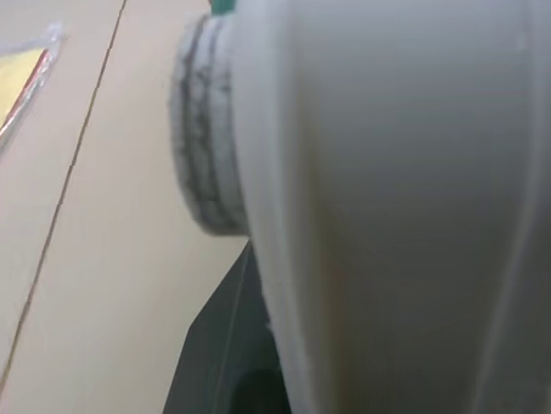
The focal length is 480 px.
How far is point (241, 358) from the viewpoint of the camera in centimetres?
6.4

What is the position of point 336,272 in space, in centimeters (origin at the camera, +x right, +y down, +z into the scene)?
(0.8, 0.8, 6.2)

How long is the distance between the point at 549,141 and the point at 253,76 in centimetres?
3.6

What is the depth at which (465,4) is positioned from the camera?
53 millimetres

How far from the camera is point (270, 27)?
56 millimetres

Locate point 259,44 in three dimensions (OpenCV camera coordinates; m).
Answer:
(-0.002, -0.019, 0.057)

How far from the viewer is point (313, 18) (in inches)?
2.18

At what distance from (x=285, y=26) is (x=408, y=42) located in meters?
0.015

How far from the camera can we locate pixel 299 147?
0.190ft

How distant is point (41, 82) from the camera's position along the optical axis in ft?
1.628

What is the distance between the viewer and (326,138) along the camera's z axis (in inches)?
2.26

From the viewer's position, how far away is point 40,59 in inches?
20.64

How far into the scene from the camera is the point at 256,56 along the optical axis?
0.057 metres

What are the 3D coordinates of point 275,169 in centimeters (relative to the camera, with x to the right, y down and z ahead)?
(0.0, -0.5, 5.9)
